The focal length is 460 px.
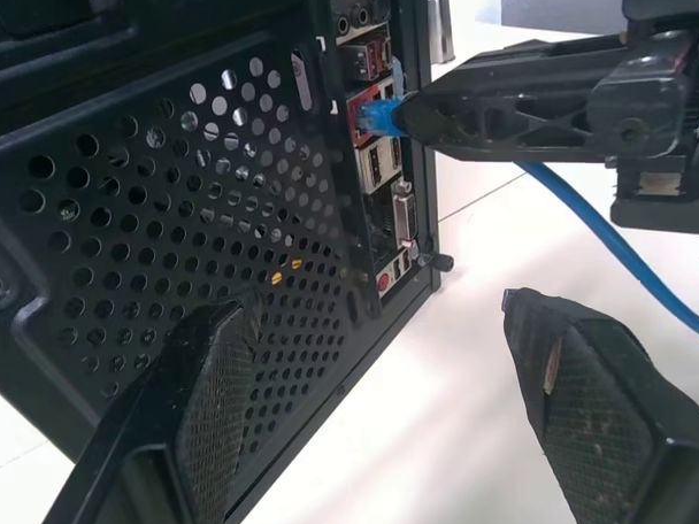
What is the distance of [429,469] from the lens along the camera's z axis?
189 millimetres

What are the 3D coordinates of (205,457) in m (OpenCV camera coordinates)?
(-0.022, 0.030, 0.067)

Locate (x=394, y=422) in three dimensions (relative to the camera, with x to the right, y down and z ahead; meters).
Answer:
(0.021, 0.074, 0.209)

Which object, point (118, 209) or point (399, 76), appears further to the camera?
point (399, 76)

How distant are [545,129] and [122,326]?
0.119 meters

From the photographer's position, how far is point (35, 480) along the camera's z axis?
20.8 cm

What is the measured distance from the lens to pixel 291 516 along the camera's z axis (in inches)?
7.20

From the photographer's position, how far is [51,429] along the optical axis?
0.109 meters

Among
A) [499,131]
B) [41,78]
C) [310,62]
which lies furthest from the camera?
[310,62]

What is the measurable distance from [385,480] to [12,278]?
0.509 feet

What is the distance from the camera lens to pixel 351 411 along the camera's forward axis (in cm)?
21.7

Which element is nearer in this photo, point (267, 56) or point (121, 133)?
point (121, 133)

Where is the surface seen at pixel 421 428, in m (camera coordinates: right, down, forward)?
(0.033, 0.075, 0.205)

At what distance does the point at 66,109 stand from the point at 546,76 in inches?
4.29

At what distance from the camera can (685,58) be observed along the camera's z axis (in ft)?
0.277

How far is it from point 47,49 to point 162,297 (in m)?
0.064

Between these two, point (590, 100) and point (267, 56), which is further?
point (267, 56)

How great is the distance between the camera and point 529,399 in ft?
0.296

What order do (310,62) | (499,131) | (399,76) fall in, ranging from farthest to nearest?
(399,76) → (310,62) → (499,131)

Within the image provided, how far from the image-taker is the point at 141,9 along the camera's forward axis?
0.333ft

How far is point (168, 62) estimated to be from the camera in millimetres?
110

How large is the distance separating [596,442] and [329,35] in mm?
137

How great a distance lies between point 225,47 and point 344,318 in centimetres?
12.2
